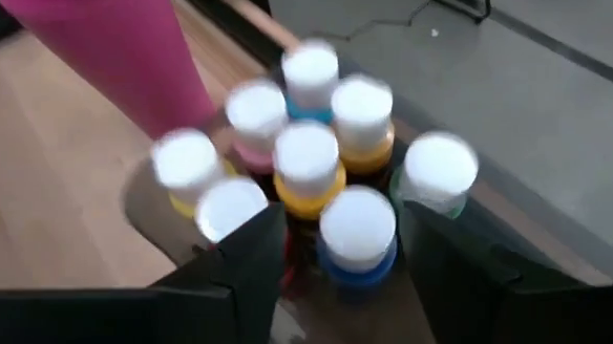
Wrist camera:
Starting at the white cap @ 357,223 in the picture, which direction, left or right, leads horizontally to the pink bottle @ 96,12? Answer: left
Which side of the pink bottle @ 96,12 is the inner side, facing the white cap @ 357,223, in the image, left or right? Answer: right
